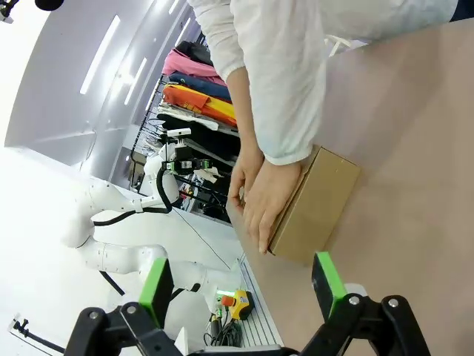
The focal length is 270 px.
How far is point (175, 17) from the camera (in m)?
5.349
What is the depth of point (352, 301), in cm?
9.3
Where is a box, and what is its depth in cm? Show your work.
Location: (304, 228)
Edges: (289, 258), (338, 155)
Apparent size = √((338 − 289)² + (258 − 155)²) = 114 px
Physical size ≈ 17.8 cm
Depth = focal length × physical size ÷ apparent size = 270 × 17.8 ÷ 114 = 42.2 cm
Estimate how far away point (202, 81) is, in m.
1.900
